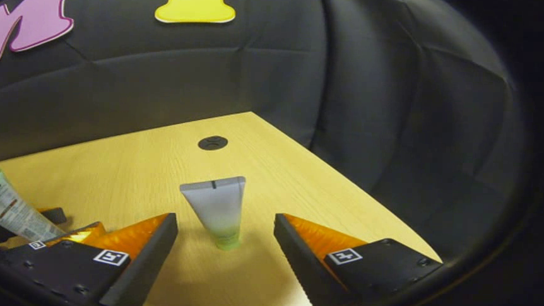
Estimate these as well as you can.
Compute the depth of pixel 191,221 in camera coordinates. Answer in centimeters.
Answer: approximately 21.3 centimeters
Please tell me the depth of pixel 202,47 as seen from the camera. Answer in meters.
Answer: approximately 0.360 meters
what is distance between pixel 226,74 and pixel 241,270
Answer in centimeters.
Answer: approximately 44.8 centimeters
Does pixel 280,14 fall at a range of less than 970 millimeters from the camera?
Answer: yes
